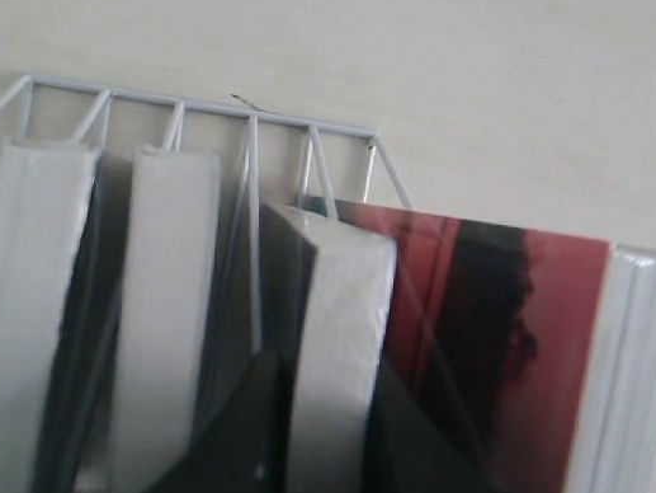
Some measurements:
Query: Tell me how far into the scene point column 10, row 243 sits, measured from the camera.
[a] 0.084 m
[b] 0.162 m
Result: [a]
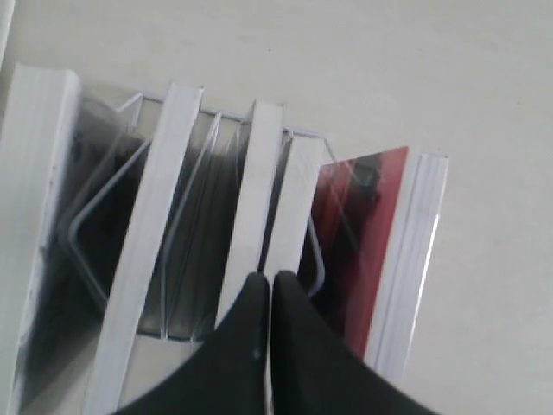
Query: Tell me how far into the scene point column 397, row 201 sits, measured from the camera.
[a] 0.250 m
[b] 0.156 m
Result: [b]
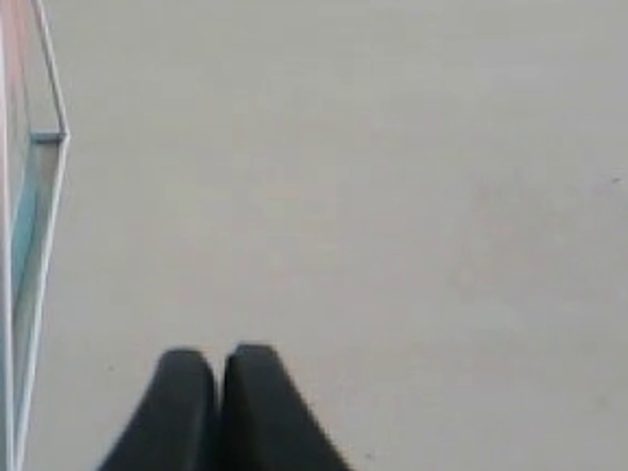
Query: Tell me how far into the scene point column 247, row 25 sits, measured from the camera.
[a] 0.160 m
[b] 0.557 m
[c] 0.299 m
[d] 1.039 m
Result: [b]
